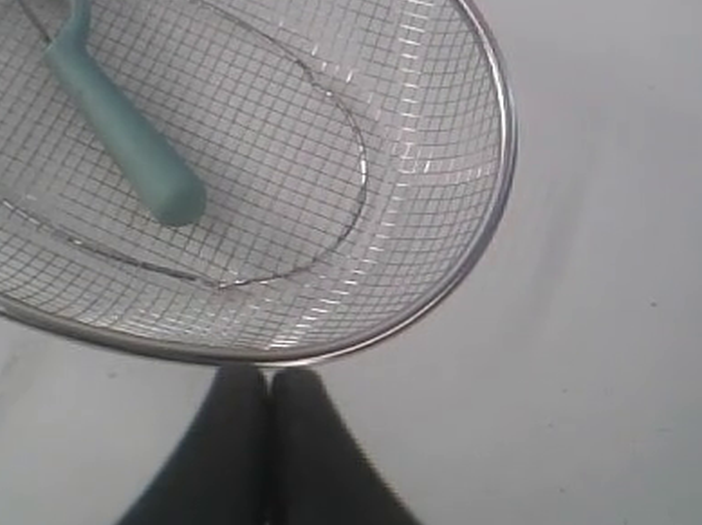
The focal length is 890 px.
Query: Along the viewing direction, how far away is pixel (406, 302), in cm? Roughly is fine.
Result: Approx. 32 centimeters
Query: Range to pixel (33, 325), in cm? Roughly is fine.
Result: Approx. 29 centimeters
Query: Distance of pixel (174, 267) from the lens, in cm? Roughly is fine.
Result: Approx. 36 centimeters
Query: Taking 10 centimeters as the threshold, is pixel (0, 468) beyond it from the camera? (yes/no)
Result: Yes
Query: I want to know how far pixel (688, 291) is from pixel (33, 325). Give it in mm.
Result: Approx. 268 millimeters
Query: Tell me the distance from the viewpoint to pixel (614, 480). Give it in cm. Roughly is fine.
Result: Approx. 37 centimeters
